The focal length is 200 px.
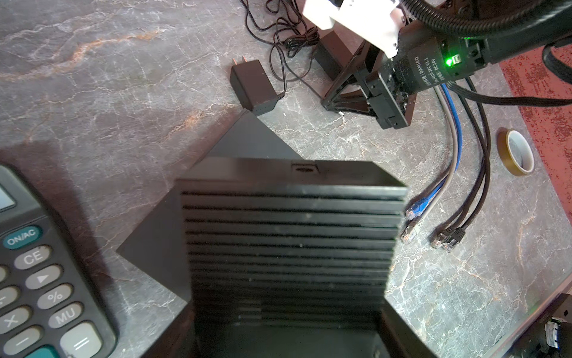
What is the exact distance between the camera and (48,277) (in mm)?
135

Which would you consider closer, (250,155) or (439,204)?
(250,155)

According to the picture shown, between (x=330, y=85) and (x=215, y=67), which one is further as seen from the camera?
(x=330, y=85)

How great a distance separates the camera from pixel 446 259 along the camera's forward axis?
0.294 m

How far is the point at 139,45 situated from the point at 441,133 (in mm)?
461

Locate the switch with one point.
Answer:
(293,232)

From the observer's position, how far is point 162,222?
0.534 feet

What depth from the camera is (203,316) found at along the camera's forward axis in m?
0.066

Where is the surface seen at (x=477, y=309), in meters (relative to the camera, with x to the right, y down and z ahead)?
(0.283, 0.179, 0.293)

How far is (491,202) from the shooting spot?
1.187 ft

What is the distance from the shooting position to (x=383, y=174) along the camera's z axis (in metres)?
0.062

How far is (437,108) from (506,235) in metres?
0.242

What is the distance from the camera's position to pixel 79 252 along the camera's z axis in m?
0.160

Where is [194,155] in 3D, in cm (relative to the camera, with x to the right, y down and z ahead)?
(-9.1, -2.1, 20.7)

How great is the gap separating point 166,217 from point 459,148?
45.7 cm

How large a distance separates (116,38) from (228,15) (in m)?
0.130

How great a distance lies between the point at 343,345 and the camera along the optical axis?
2.60 inches

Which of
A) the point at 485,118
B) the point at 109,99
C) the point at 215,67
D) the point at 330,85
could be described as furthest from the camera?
the point at 485,118
